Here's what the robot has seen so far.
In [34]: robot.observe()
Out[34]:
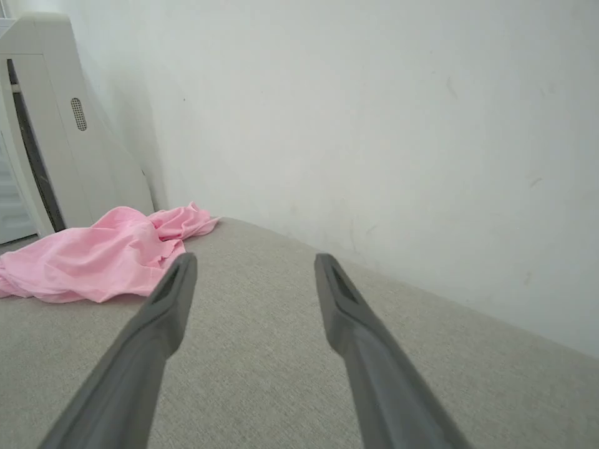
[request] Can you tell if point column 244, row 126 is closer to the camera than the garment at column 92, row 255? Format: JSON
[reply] {"estimate": false}
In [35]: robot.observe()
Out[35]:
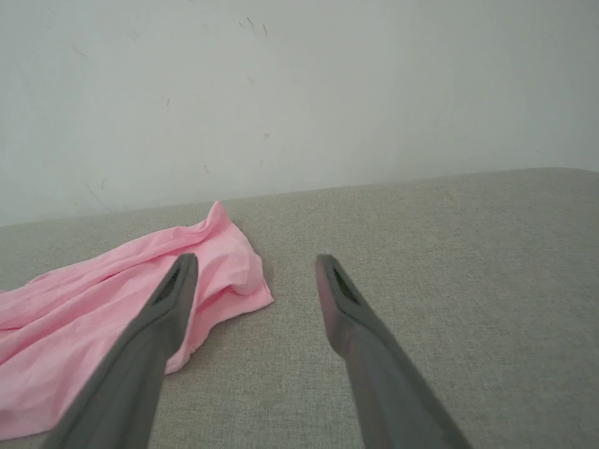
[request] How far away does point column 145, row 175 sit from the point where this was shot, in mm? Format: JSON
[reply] {"estimate_mm": 560}
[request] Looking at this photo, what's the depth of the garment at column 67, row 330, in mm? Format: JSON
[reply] {"estimate_mm": 211}
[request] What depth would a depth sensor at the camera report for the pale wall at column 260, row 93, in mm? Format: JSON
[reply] {"estimate_mm": 472}
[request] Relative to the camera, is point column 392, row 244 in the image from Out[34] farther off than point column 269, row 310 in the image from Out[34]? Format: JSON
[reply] {"estimate": true}
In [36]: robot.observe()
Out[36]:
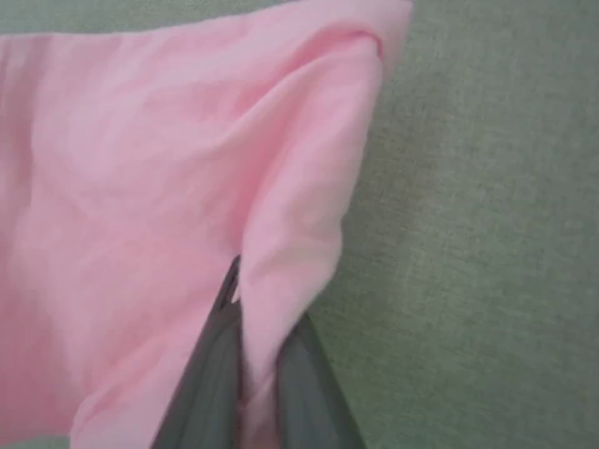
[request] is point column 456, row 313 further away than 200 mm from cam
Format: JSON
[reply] {"estimate": false}
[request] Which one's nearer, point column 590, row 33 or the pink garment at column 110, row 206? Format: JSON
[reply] {"estimate": "pink garment at column 110, row 206"}
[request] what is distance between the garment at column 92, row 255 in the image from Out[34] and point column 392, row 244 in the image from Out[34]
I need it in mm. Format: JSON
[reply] {"estimate_mm": 452}
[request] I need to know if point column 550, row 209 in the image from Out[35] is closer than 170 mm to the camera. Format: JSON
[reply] {"estimate": false}
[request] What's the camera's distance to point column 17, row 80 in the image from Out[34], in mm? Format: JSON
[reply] {"estimate_mm": 623}
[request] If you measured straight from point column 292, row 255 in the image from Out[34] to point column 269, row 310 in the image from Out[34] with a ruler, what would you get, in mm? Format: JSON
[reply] {"estimate_mm": 133}
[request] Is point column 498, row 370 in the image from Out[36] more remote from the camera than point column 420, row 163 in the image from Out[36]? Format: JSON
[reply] {"estimate": false}
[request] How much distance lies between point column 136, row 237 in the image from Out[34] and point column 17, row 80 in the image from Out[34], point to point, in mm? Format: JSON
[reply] {"estimate_mm": 624}
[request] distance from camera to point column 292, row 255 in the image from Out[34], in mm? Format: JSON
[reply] {"estimate_mm": 437}
